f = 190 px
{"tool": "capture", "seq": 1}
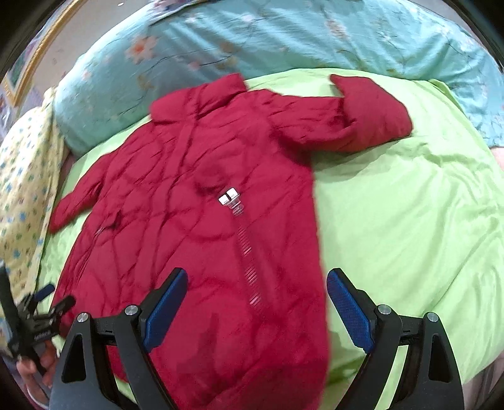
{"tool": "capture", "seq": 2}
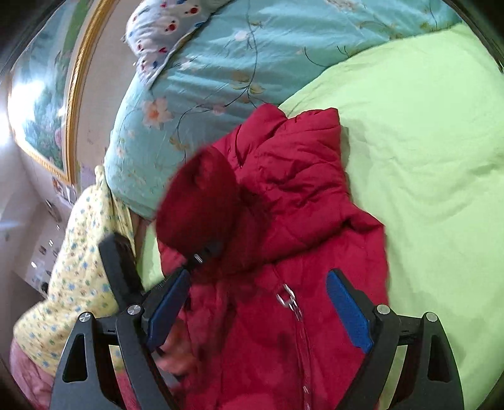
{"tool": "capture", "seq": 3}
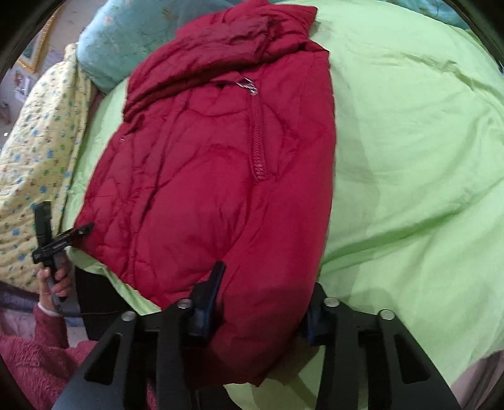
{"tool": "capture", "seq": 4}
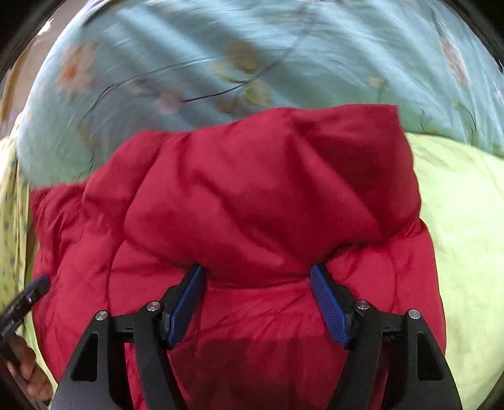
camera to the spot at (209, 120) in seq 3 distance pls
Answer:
0.215 m
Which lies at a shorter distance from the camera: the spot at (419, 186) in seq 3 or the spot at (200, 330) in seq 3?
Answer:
the spot at (200, 330) in seq 3
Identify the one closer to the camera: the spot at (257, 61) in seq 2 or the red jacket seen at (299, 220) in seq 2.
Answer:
the red jacket seen at (299, 220) in seq 2
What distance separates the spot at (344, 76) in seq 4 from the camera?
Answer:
0.152 m
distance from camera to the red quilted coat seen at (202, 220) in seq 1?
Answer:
0.261 m
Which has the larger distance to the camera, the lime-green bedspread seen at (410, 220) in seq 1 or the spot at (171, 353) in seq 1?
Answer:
the lime-green bedspread seen at (410, 220) in seq 1
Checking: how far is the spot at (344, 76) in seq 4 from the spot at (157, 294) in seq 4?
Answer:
0.258 m
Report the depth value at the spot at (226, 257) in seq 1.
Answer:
0.222 m
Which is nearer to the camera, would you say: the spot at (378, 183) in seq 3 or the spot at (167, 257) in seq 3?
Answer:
the spot at (378, 183) in seq 3
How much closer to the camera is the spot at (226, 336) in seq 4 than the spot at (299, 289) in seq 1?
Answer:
0.074 m
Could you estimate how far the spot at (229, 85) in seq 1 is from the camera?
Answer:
0.396 m
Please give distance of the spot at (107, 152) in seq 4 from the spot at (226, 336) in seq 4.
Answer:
0.318 m
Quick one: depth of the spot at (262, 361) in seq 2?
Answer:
0.176 m
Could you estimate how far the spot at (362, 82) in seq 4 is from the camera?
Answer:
0.152 m
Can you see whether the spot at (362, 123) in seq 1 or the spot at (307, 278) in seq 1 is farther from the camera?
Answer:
the spot at (362, 123) in seq 1
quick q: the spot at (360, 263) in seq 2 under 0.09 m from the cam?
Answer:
no
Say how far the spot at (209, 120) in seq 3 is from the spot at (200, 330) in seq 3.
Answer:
0.224 m
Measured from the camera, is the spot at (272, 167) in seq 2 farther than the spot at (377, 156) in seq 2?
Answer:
yes
